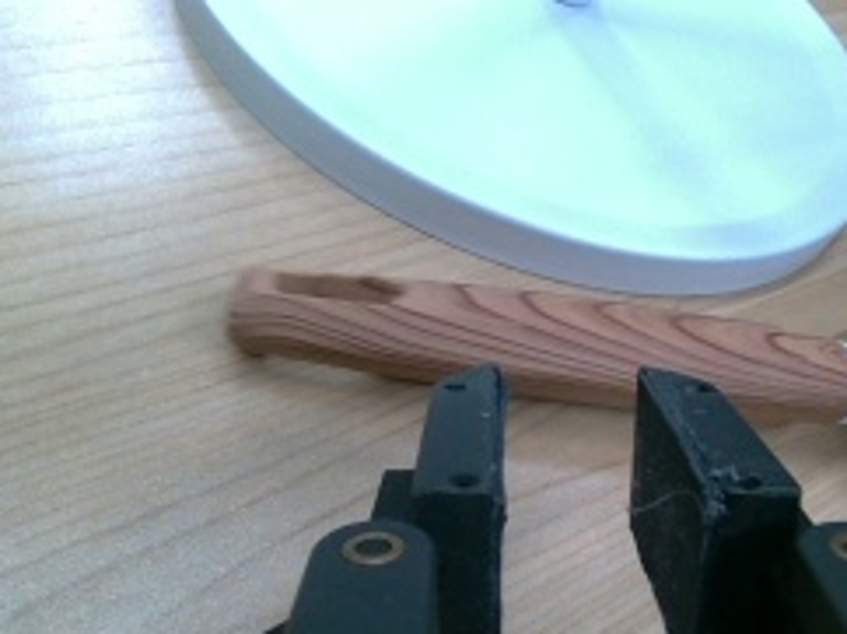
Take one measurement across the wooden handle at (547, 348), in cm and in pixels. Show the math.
Actual span ~ 1.7 cm
Endpoints: (541, 396), (555, 296)
Span in pixels = sqrt((555 - 541)**2 + (396 - 296)**2) = 101 px
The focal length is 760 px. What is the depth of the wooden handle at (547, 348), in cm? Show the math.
Depth = focal length * actual span / span in pixels = 760 * 1.7 / 101 = 12.8 cm
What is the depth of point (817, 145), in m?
0.215
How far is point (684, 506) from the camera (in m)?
0.081
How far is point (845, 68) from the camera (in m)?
0.245
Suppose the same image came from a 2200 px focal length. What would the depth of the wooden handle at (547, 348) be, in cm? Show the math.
Depth = focal length * actual span / span in pixels = 2200 * 1.7 / 101 = 37.0 cm
